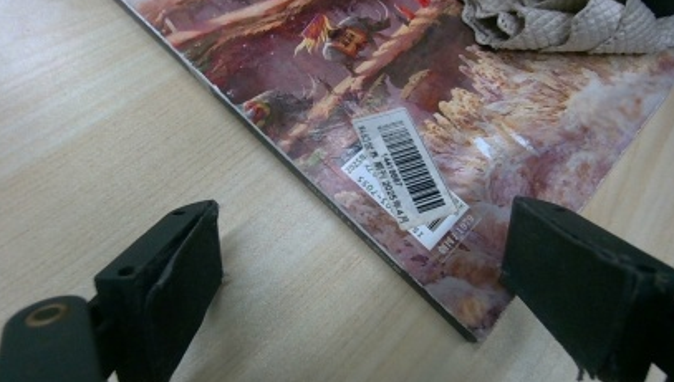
**Looking at this photo, what's the depth of the spot at 166,195?**
4.3 in

**What's the length of the vector from the spot at 409,245 to the spot at 302,293?**
1.3 in

**Work out which of the spot at 464,288 and the spot at 149,81 is closer to the camera.**
the spot at 464,288

**Can you tell how far the spot at 514,275 is from the camera?**
3.5 in

**Estimate the distance that separates the spot at 464,288 and the spot at 78,288.**
4.1 in

**The spot at 409,245 is how far from the camera?**
4.0 in

**Distance between the spot at 149,81 and the spot at 514,275 please**
5.2 in

